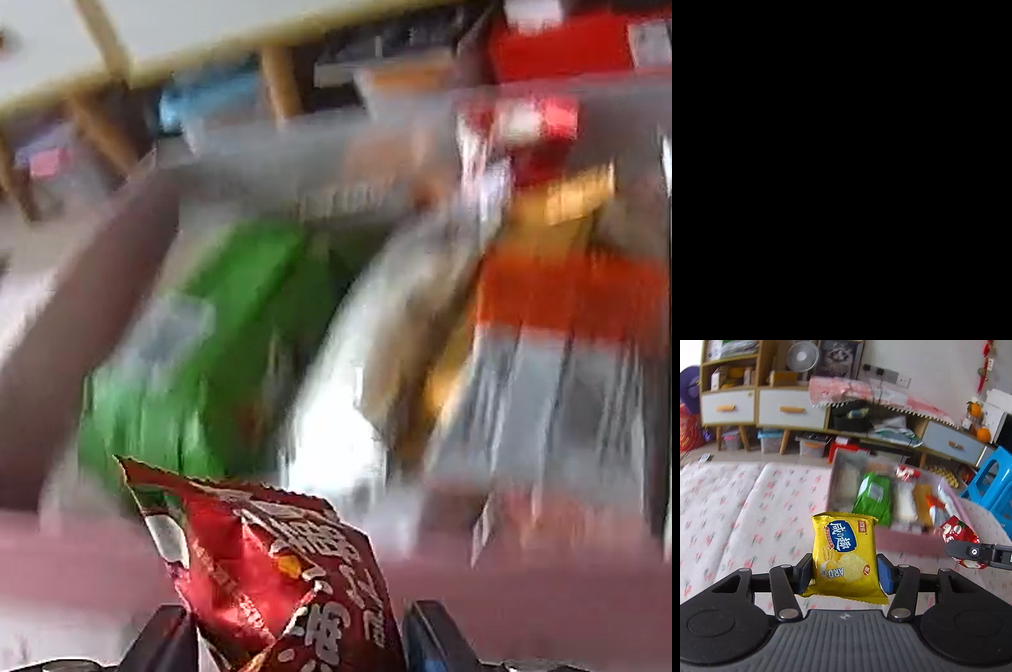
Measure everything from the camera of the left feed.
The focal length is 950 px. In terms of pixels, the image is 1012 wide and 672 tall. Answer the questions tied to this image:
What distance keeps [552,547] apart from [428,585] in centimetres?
3.1

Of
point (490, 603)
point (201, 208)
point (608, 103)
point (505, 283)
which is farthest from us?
point (201, 208)

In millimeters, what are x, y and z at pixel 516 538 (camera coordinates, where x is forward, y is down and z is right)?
(202, 44, 39)

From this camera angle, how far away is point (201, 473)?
0.840ft

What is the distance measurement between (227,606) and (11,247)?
1.303 metres

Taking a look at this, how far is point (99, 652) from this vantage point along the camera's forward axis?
25.7cm

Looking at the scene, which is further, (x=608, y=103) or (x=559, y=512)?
(x=608, y=103)

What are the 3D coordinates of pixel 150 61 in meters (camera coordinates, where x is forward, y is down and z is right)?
(1.095, -0.329, -0.219)

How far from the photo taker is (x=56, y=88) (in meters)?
1.150

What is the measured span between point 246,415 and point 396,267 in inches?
2.46

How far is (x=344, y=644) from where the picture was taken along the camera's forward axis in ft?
0.389

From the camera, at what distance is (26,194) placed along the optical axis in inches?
52.49

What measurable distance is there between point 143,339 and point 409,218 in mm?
95

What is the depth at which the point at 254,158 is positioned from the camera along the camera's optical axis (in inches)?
14.89

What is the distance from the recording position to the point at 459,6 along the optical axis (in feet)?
3.278

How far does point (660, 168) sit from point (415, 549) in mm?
194

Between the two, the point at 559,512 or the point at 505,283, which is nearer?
the point at 559,512

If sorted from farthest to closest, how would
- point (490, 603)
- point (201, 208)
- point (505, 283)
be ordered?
point (201, 208) > point (505, 283) > point (490, 603)

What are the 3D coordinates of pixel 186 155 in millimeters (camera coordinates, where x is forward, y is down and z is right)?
(387, -75, -61)

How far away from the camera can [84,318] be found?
34.5 centimetres

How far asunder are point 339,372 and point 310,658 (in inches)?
5.71

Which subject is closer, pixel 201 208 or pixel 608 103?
pixel 608 103

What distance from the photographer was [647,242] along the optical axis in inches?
10.89
